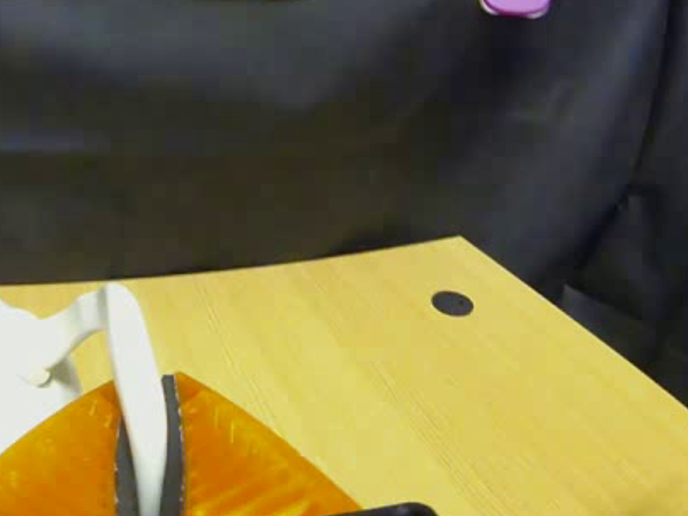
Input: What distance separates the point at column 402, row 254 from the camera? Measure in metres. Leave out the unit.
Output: 0.721
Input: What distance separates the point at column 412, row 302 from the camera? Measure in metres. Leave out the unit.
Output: 0.628
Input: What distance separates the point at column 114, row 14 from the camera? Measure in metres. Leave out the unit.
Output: 0.377
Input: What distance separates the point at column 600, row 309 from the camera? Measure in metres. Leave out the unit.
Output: 0.897
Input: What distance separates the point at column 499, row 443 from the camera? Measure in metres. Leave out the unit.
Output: 0.463
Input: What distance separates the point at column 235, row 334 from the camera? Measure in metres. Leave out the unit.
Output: 0.518
